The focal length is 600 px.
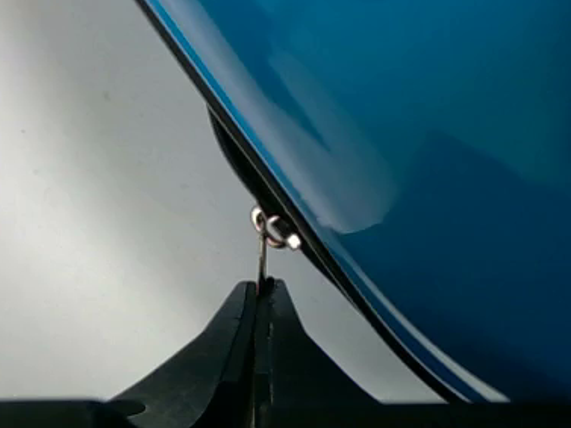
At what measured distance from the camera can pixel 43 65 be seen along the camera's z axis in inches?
12.63

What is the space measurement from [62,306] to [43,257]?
2.8 cm

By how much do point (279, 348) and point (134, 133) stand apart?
0.725 ft

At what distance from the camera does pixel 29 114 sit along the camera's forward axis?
317 millimetres

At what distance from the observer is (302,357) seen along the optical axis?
0.307ft

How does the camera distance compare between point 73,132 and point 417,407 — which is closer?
point 417,407

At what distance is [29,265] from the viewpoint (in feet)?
0.974

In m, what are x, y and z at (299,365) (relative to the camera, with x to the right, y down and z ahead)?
(0.002, 0.023, 0.091)

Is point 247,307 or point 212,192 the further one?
point 212,192

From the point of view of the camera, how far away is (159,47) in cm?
30.3

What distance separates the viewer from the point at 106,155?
0.978 feet

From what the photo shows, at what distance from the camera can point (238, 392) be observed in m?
0.080

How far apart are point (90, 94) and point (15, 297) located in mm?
109

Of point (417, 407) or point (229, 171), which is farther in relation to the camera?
point (229, 171)

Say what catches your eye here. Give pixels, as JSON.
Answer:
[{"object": "blue shell", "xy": [508, 76]}]

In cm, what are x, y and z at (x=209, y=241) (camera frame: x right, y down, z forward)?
(-3.5, 1.2, 27.3)

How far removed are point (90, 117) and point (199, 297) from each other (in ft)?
0.369

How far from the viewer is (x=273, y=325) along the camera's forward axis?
10.9cm
